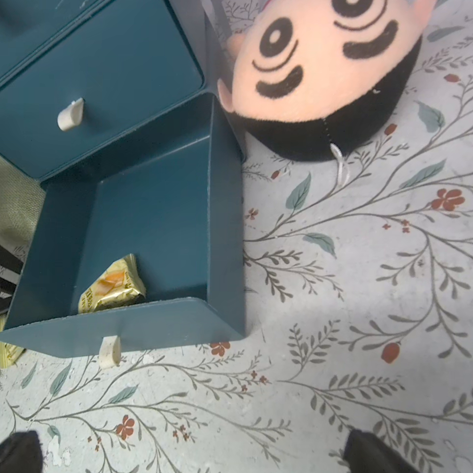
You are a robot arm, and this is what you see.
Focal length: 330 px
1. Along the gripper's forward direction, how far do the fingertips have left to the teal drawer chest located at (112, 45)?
186 millimeters
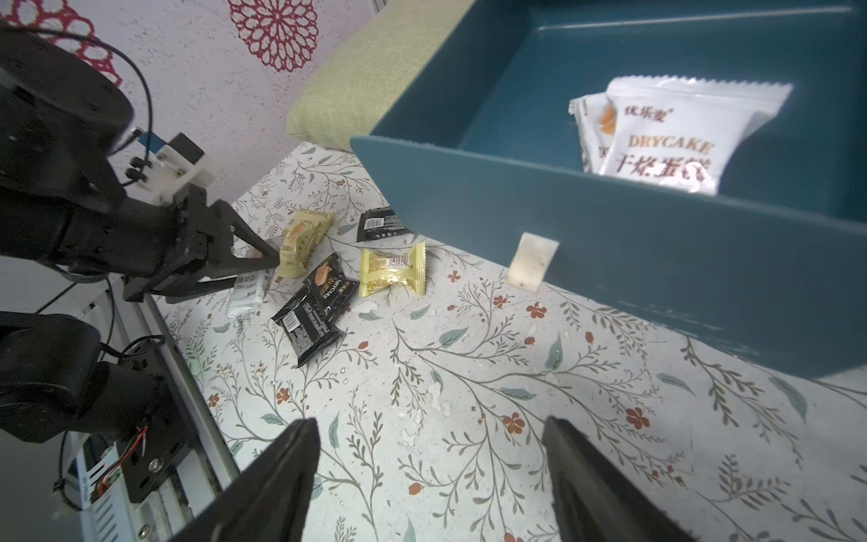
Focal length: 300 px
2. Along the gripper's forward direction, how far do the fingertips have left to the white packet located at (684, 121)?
64 millimeters
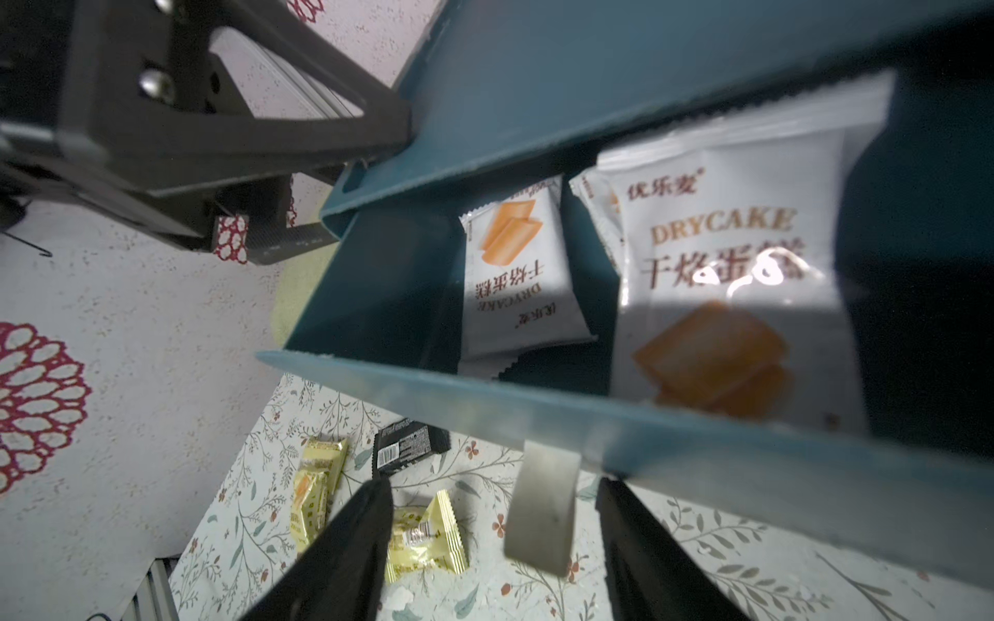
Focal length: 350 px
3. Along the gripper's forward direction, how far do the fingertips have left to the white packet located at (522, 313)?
51 millimeters
